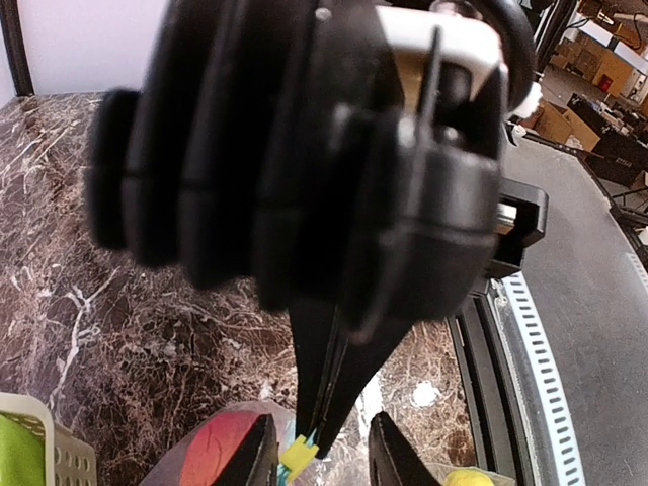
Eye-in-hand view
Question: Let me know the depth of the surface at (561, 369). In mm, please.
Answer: Approx. 288 mm

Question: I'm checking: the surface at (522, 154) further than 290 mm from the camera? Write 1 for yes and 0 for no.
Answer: 1

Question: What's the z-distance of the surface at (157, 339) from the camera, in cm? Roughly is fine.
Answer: Approx. 25 cm

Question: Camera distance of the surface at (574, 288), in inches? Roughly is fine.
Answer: Approx. 15 in

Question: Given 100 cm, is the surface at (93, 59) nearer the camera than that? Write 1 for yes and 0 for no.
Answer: 1

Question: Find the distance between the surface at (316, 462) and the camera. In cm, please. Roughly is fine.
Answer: Approx. 21 cm

